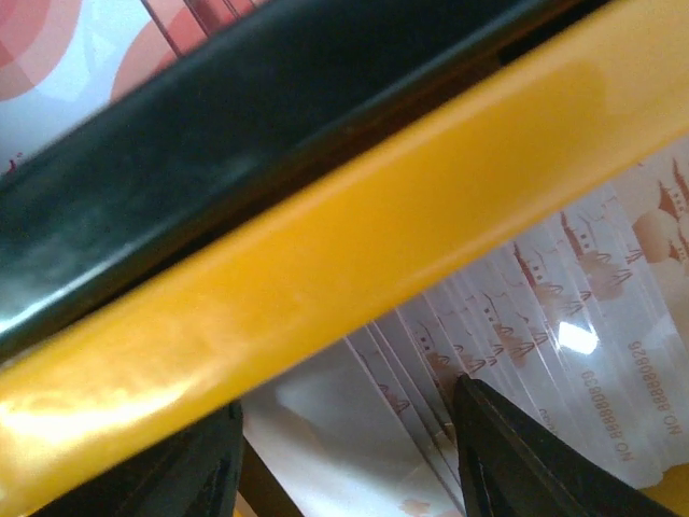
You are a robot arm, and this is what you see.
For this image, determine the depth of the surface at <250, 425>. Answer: roughly 0.098 m
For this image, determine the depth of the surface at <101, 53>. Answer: roughly 0.083 m
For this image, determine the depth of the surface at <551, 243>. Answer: roughly 0.091 m
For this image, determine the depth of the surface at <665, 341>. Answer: roughly 0.095 m
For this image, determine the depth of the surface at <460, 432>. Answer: roughly 0.096 m
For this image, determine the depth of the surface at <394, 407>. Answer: roughly 0.097 m
